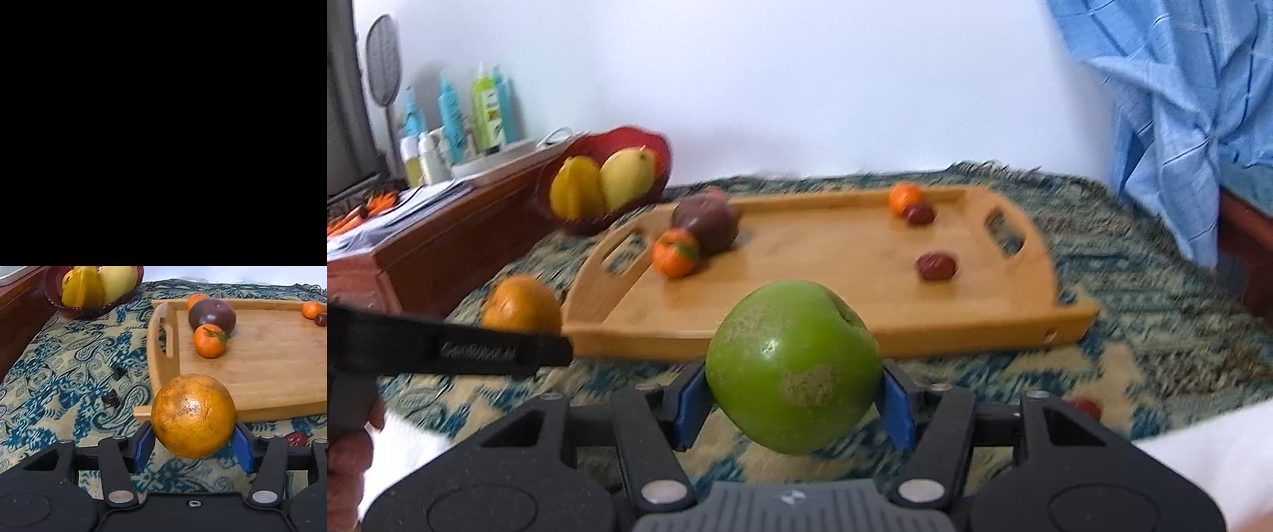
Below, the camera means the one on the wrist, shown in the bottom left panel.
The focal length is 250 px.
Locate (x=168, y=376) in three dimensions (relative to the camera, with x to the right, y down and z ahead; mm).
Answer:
(5, -23, 250)

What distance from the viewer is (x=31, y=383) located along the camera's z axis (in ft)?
1.021

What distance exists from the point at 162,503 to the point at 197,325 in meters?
0.278

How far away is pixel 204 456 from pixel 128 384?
0.540 ft

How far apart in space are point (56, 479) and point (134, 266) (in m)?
0.438

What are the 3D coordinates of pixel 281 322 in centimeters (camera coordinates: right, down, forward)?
(19.2, -12.3, 35.3)

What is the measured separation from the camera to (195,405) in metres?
0.126

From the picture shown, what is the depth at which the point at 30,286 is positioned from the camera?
0.421 meters

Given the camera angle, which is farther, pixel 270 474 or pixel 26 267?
pixel 26 267

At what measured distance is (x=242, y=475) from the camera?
0.625ft

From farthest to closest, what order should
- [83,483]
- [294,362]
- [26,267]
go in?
[26,267]
[294,362]
[83,483]

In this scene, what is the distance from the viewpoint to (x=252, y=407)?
0.209 m

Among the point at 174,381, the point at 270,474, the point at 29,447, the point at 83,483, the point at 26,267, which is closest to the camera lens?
the point at 270,474

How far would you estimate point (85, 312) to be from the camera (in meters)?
0.423

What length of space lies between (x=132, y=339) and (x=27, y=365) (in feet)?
0.598

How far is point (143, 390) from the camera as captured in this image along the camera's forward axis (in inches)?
10.48

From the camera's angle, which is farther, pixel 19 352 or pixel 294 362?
pixel 19 352

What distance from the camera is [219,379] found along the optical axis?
265 mm

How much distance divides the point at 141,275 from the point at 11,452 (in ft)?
1.330

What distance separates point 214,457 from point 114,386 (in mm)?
143

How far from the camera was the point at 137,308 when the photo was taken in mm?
395

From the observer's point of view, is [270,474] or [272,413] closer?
[270,474]

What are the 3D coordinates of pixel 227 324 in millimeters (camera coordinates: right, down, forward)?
(84, -97, 303)
